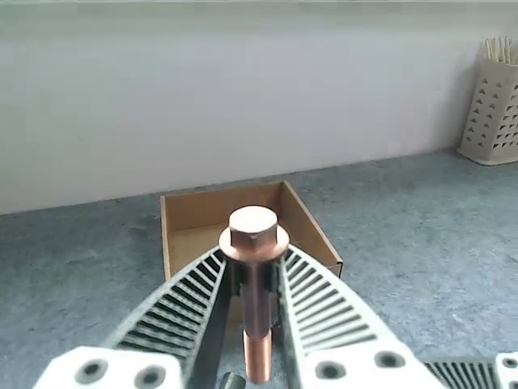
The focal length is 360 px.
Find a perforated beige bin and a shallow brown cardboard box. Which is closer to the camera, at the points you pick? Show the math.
Perforated beige bin: pixel (490, 137), depth ≈ 58.2 cm
Shallow brown cardboard box: pixel (195, 218), depth ≈ 43.3 cm
Depths: 43.3 < 58.2
Answer: shallow brown cardboard box
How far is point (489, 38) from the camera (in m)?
0.56
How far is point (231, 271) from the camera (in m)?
0.12
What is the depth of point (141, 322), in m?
0.09
